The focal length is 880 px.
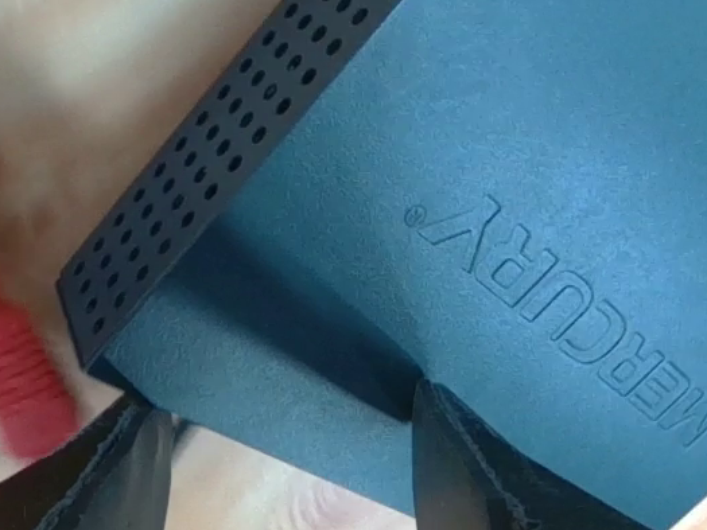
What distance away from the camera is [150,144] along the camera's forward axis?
0.135 m

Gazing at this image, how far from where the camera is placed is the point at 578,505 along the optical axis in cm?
9.3

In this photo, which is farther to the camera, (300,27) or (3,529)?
(300,27)

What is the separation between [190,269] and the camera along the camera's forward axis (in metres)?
0.121

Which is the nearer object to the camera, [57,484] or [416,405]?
[57,484]

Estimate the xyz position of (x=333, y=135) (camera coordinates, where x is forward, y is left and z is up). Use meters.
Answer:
(0.118, 0.003, 0.017)

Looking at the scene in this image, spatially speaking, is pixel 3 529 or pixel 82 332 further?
pixel 82 332

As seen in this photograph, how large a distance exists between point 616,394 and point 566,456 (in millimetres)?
16

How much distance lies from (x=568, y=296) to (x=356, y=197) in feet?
0.157

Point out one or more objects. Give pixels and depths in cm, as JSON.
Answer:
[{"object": "loose red plug", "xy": [10, 377], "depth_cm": 14.3}]

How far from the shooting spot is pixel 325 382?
141mm

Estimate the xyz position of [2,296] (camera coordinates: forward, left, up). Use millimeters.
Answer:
(137, 57, -5)

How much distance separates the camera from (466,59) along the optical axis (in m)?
0.120

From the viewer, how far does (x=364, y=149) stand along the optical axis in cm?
12.1

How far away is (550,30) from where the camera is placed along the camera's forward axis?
0.122 meters

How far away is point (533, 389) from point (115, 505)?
0.089 m

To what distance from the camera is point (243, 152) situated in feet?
0.394

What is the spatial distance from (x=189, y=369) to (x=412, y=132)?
0.156ft
